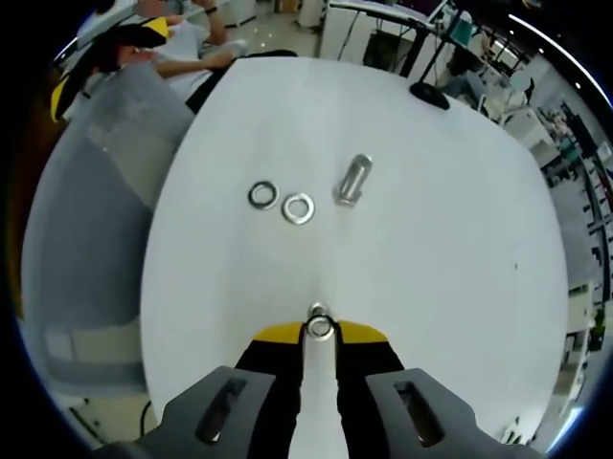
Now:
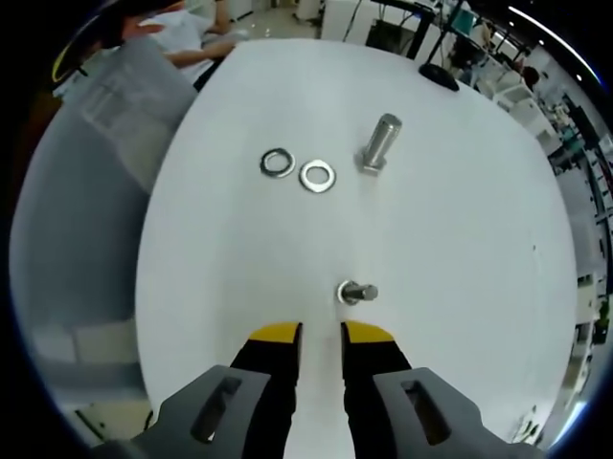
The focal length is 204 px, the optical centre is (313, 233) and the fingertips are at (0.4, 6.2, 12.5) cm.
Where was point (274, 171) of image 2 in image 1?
[261, 203]
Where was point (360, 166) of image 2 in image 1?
[337, 199]
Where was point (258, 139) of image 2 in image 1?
[247, 169]
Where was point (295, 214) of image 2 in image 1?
[278, 243]
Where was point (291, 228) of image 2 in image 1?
[274, 255]
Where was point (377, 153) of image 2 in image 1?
[352, 188]
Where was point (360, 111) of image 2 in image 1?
[343, 140]
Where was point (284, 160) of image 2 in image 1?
[270, 193]
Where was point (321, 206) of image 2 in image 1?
[301, 235]
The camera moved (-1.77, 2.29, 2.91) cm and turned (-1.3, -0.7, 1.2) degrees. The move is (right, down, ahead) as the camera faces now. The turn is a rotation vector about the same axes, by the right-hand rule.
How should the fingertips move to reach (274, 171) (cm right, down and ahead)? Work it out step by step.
Same point in image 1: (261, 203)
Lens distortion: too large to triangulate
Depth by eye ≈ 18.6 cm
Right of the camera ≈ -3.7 cm
Down from the camera ≈ -6.0 cm
Offset = (right, down, depth) - fingertips = (-3.7, -6.0, 18.6) - (0.4, 6.2, 12.5) = (-4.1, -12.2, 6.1) cm
Would the fingertips close on that exact spot? no
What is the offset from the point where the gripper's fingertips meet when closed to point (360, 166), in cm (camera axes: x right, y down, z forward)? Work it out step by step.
Same point in image 1: (337, 199)
Lens distortion: too large to triangulate
Depth by eye ≈ 19.7 cm
Right of the camera ≈ 4.9 cm
Down from the camera ≈ -6.9 cm
Offset = (right, down, depth) - fingertips = (4.9, -6.9, 19.7) - (0.4, 6.2, 12.5) = (4.5, -13.1, 7.2) cm
Would the fingertips close on that exact spot? no
